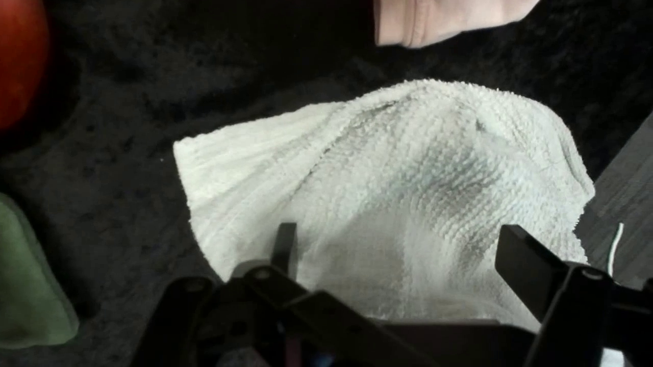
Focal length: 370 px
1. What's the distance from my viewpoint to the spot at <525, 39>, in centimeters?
20.5 centimeters
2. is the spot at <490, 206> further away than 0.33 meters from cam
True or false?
False
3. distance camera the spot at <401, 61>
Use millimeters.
195 millimeters
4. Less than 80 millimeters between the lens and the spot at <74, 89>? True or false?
False
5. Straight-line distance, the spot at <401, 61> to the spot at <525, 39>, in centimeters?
7.3 centimeters
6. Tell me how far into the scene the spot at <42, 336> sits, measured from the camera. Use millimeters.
180 millimeters
